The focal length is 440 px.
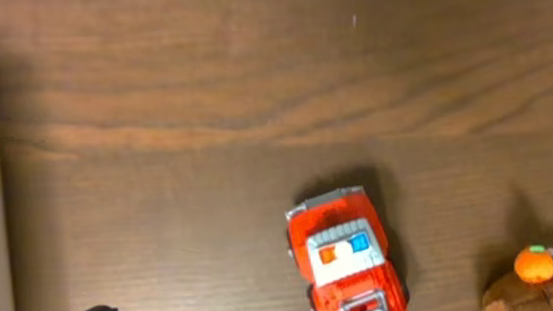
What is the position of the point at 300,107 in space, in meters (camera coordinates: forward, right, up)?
(0.321, 0.019, 0.034)

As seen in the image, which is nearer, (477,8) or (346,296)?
(346,296)

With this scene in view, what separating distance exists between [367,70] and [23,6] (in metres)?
0.256

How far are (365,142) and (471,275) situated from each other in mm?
121

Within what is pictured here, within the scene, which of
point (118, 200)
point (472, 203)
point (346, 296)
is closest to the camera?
point (346, 296)

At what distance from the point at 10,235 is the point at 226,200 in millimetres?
157

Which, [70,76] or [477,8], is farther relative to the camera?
[70,76]

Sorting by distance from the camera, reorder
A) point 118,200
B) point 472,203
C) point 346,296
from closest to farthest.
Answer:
point 346,296, point 472,203, point 118,200

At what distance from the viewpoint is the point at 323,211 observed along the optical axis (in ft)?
0.884

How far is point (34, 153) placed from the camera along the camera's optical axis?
337 mm

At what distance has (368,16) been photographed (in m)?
0.324

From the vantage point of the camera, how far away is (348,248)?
23.8cm

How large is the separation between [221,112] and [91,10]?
0.402 feet

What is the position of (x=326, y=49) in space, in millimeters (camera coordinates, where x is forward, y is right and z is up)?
(324, 38, 77)

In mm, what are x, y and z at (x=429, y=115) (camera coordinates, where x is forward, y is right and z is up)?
(311, 111, 29)

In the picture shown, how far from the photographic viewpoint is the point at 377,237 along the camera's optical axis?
0.259 metres

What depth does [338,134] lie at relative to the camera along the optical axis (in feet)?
1.037

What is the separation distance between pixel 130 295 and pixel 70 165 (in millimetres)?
103

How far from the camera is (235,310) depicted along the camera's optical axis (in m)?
0.309

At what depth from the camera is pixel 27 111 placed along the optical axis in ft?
1.119

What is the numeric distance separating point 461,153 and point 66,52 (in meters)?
0.296

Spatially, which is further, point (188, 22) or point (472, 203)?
point (188, 22)

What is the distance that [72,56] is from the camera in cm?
34.2
